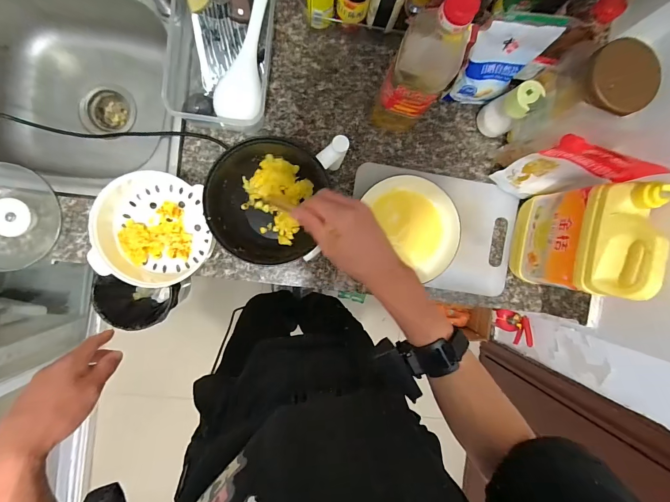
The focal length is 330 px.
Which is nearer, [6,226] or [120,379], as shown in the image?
[6,226]

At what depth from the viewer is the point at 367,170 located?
56.1 cm

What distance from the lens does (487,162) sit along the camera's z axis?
584 millimetres

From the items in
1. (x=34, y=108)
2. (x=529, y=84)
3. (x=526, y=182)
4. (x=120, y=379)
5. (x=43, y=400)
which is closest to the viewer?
(x=43, y=400)

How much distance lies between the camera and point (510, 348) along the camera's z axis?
126.2 centimetres

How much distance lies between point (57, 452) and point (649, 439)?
1.85m

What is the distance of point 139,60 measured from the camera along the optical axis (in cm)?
61.7

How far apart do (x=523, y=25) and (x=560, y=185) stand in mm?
250

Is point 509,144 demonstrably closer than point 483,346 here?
Yes

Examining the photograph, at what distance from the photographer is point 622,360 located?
0.81m

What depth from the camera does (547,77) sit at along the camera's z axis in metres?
0.51

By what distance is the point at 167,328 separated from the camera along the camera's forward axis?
4.552 feet

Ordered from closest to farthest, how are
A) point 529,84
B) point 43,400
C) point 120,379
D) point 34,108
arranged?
1. point 43,400
2. point 529,84
3. point 34,108
4. point 120,379

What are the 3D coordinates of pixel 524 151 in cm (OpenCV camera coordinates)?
(30.5, -16.0, 52.2)

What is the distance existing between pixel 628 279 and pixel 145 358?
5.192 ft

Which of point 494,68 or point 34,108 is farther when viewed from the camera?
point 34,108

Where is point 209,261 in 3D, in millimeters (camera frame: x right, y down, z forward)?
(-212, 18, 551)

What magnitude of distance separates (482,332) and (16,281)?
1768 millimetres

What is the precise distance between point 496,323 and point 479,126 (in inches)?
33.13

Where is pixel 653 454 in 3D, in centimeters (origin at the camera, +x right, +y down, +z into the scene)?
(74.1, 47.2, 75.6)

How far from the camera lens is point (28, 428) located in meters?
0.28

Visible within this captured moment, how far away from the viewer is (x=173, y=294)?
43.39 inches

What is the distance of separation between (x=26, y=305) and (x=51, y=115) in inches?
36.16
